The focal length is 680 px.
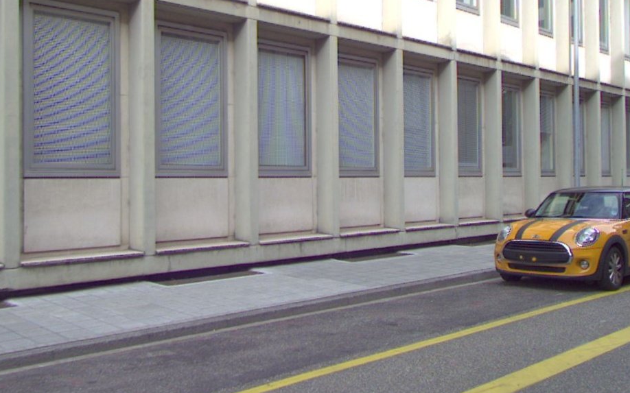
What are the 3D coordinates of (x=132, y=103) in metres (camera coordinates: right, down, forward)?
(-2.58, -1.26, 9.40)

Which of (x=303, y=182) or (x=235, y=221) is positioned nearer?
(x=235, y=221)

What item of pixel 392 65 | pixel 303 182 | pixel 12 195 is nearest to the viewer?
pixel 12 195

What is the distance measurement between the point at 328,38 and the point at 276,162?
235 centimetres

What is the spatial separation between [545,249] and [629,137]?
13987 millimetres

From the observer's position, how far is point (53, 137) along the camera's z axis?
8654mm

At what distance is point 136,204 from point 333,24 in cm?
491

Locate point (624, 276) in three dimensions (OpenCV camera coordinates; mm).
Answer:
(4344, 1077, 10057)

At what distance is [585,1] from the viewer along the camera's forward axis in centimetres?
2053

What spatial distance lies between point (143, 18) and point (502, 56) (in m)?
9.89

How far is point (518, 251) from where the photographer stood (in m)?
10.1

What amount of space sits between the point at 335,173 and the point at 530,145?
25.4 feet

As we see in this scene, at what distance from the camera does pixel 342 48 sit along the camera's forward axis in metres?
12.8

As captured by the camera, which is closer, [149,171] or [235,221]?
[149,171]

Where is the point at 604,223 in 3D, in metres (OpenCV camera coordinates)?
(4.03, 0.35, 9.92)

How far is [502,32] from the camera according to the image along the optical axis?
16.4 m

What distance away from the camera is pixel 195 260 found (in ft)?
32.6

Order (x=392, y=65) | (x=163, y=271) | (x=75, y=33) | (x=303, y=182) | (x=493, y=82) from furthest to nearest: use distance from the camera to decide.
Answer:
(x=493, y=82) > (x=392, y=65) > (x=303, y=182) > (x=163, y=271) > (x=75, y=33)

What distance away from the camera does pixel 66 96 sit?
882 cm

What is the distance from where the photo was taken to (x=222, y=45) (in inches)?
419

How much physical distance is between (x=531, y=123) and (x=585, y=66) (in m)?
4.01

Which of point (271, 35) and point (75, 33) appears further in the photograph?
point (271, 35)

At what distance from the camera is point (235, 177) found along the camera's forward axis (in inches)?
429
